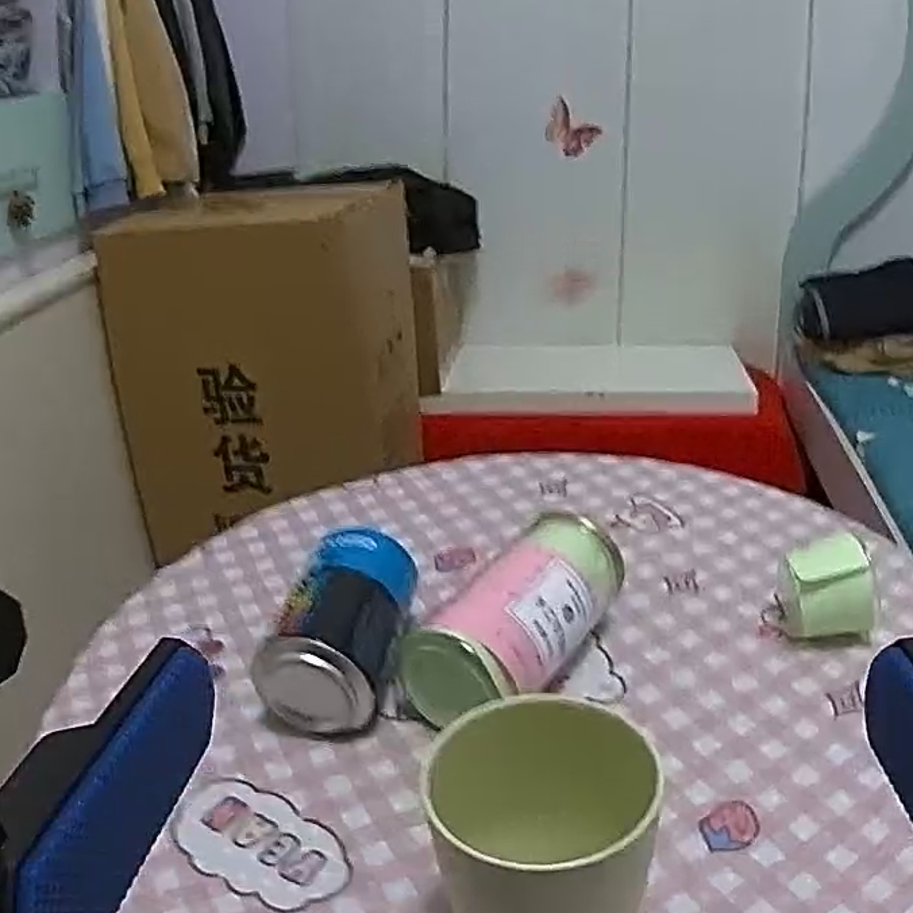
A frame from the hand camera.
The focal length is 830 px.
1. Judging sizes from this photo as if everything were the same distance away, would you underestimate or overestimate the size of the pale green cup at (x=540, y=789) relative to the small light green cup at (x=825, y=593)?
overestimate
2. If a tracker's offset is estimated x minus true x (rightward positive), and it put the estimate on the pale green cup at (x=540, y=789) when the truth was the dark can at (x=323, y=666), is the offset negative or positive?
positive
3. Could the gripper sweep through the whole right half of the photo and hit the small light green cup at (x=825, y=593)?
yes
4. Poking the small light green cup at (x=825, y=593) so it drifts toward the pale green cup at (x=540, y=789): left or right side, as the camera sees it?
right
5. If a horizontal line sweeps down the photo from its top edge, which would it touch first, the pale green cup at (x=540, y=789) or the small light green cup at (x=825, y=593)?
the small light green cup
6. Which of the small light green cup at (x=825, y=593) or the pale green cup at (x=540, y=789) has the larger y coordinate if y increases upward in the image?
the small light green cup
